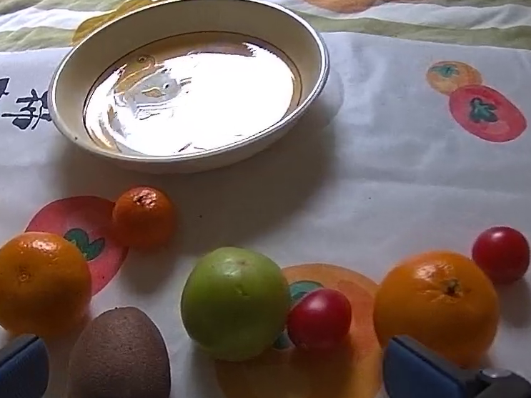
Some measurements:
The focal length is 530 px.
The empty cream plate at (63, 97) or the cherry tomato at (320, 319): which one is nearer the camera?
the cherry tomato
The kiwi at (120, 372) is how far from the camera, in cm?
around 22.7 centimeters
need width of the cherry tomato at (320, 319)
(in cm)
around 3.1 centimeters
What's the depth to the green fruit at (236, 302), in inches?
around 9.3 inches
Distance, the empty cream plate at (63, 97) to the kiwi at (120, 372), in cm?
around 22.6 centimeters
